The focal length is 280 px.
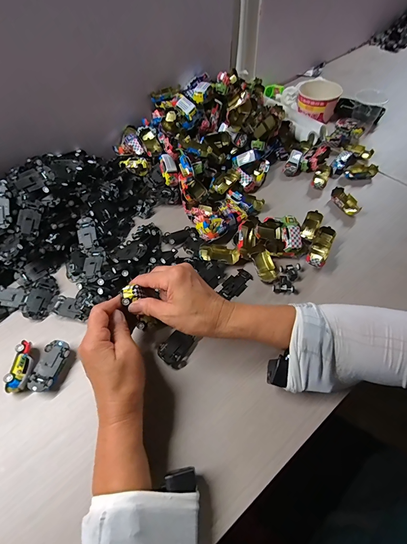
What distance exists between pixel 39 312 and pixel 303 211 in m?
0.477

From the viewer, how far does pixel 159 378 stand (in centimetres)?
36.7

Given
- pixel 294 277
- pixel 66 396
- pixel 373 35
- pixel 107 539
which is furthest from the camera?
pixel 373 35

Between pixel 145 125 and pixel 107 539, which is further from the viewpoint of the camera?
pixel 145 125

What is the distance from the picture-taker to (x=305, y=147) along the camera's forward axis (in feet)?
1.978

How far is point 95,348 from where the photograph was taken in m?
0.293

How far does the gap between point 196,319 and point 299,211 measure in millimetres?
338

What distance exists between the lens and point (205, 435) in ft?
1.079

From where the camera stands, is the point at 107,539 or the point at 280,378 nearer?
the point at 107,539

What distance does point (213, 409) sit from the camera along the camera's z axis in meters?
0.344

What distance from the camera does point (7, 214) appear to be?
424 millimetres

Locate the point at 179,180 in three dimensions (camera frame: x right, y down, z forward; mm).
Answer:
(-46, -171, 529)

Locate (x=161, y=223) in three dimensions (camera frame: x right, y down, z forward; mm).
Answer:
(-78, -91, 524)

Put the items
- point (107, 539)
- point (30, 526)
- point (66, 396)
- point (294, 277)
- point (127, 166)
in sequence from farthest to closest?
1. point (127, 166)
2. point (294, 277)
3. point (66, 396)
4. point (30, 526)
5. point (107, 539)

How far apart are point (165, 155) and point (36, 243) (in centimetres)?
27.1

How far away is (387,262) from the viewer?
44.3 cm

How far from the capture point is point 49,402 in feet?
1.167

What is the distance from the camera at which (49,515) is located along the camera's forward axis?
295mm

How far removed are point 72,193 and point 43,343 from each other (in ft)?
0.810

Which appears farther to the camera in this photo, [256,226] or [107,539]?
[256,226]

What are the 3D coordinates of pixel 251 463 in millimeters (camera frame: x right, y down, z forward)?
(53, 211, 315)

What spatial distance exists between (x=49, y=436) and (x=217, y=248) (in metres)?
0.334

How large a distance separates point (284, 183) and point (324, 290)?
0.244 m
